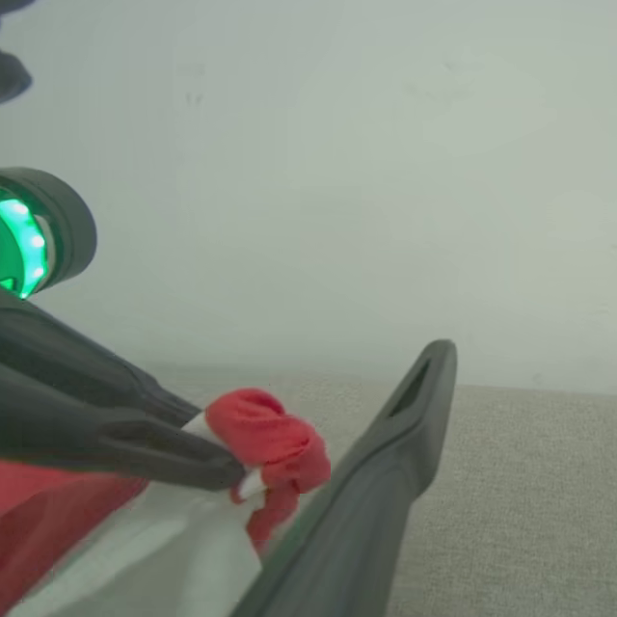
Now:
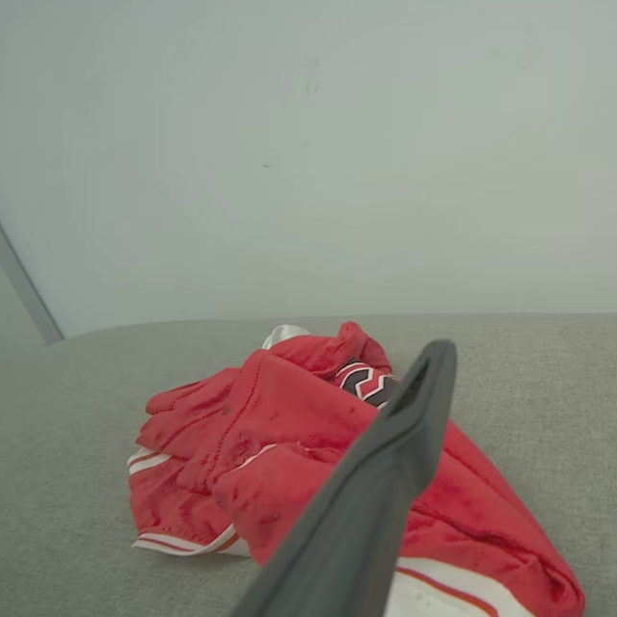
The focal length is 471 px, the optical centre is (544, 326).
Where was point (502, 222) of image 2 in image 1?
[406, 269]
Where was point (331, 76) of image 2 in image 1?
[216, 85]
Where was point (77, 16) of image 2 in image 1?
out of view
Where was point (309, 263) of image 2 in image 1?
[174, 293]
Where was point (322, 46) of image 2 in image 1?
[208, 50]
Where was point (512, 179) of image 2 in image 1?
[420, 224]
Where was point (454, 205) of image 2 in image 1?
[352, 246]
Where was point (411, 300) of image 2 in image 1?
[294, 346]
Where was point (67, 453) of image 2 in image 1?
out of view
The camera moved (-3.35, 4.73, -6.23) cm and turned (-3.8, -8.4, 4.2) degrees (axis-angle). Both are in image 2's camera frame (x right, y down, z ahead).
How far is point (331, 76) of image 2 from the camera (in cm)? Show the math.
Match in image 1: (216, 85)
Lens distortion: too large to triangulate
Depth ≈ 62.0 cm
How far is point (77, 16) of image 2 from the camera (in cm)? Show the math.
Match in image 1: out of view, so can't triangulate
Depth ≈ 63.2 cm
